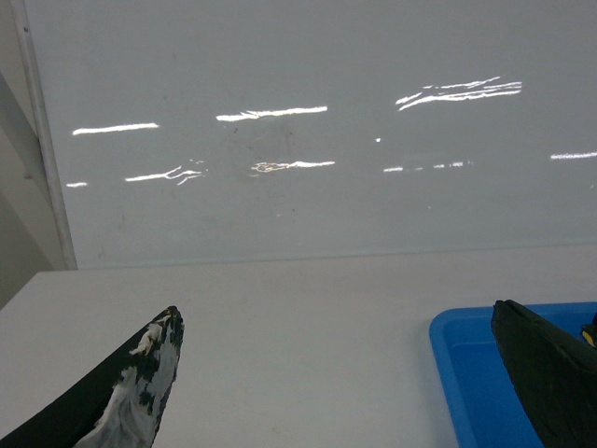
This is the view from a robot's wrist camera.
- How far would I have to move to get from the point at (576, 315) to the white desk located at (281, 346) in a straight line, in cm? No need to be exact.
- 30 cm
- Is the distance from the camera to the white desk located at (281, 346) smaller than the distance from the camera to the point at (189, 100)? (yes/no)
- yes
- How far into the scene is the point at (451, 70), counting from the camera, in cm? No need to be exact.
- 49 cm
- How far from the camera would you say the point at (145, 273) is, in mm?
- 561 mm
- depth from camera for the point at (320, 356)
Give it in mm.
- 406 mm
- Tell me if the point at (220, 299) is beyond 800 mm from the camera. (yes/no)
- no
